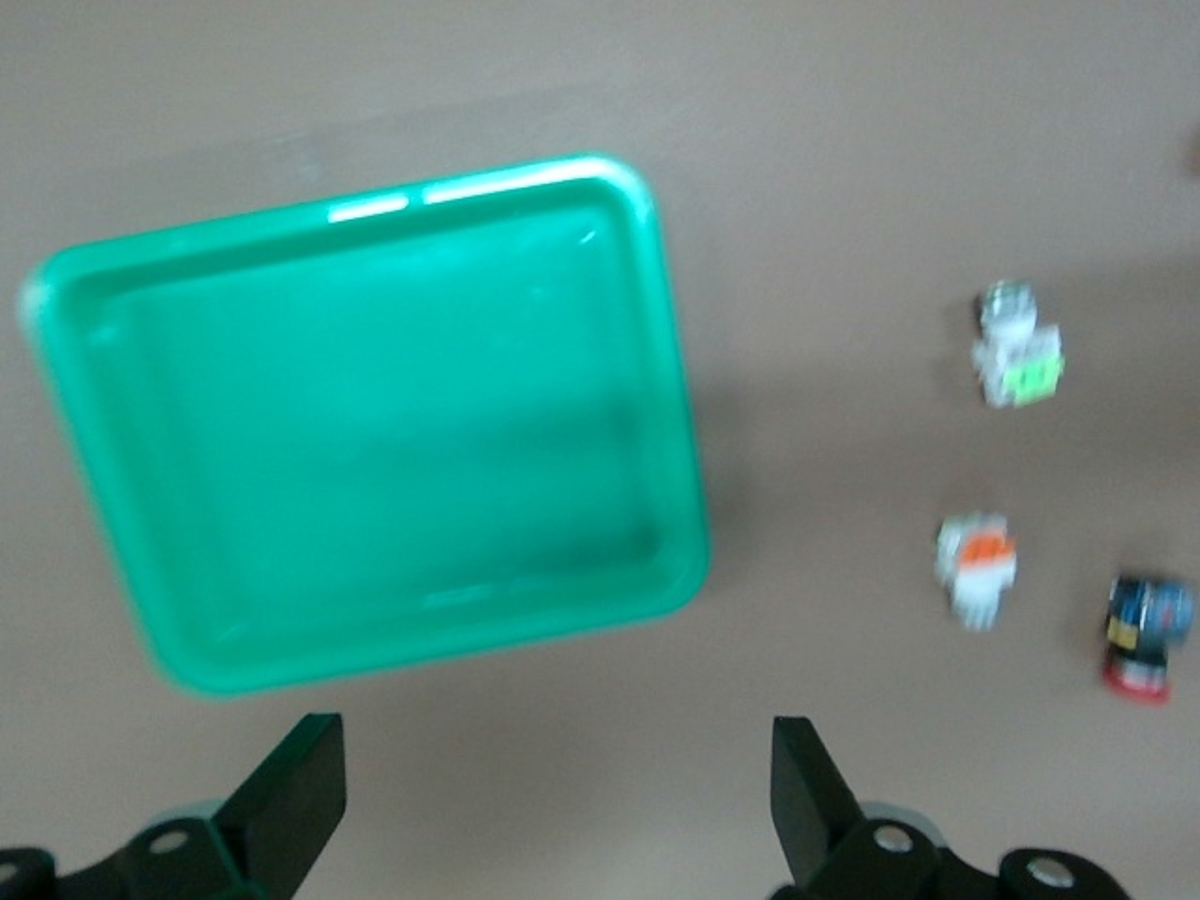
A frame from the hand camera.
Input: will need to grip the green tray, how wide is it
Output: ~333 millimetres
